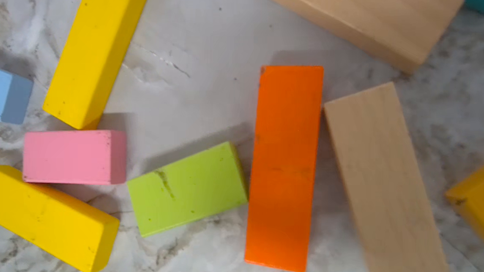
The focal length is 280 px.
(1) Measure the green block @ (194, 188) to the orange block @ (290, 95), straight line.
Solution: Approx. 6.2 cm
(2) Would a 6 cm slot accommodate the green block @ (194, 188) widthwise?
Solution: Yes
(3) What is the true length of the green block @ (194, 188), not its size in pixels?
Solution: Approx. 6.0 cm
(4) How broad is the pink block @ (64, 156)?
Solution: Approx. 2.7 cm
